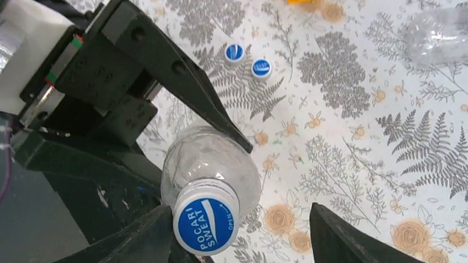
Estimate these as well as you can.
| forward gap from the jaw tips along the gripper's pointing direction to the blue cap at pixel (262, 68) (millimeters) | 333 |
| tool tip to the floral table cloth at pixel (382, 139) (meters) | 0.362 |
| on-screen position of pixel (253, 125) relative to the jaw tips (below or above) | above |
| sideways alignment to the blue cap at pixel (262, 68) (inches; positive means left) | -1.0 |
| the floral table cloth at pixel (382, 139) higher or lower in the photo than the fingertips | higher |
